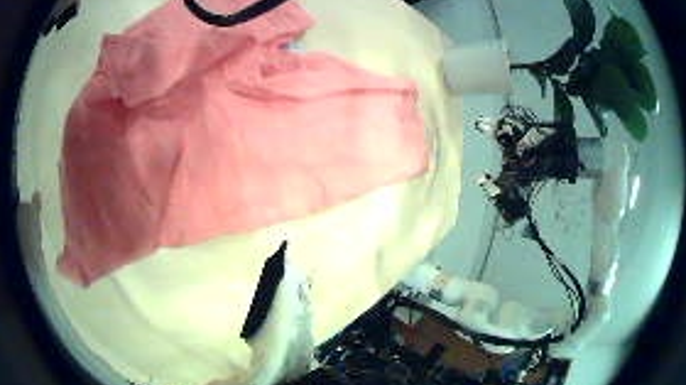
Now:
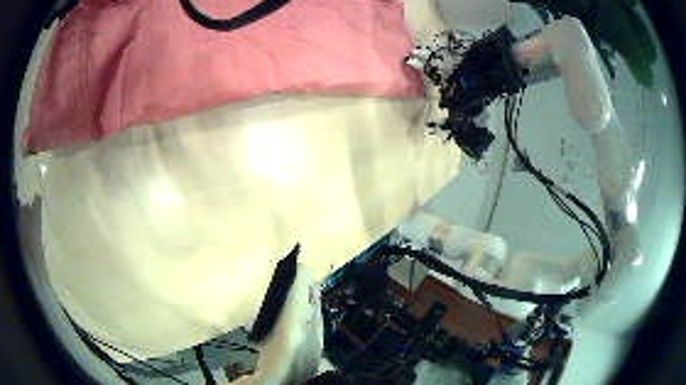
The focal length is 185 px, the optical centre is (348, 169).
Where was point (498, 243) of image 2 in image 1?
[490, 291]
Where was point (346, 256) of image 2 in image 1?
[361, 310]
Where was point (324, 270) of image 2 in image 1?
[343, 323]
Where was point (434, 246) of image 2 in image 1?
[435, 294]
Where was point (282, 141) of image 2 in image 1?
[320, 235]
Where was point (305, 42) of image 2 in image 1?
[342, 157]
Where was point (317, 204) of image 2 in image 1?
[342, 276]
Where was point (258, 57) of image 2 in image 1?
[308, 180]
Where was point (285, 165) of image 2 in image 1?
[321, 252]
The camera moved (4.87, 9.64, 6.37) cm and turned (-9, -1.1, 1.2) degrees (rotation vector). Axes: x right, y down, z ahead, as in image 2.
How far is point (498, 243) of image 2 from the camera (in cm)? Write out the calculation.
Same point in image 1: (490, 291)
Lens distortion: too large to triangulate
Depth ≈ 35.7 cm
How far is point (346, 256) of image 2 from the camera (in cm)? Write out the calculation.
Same point in image 1: (361, 310)
Lens distortion: too large to triangulate
Depth ≈ 37.1 cm
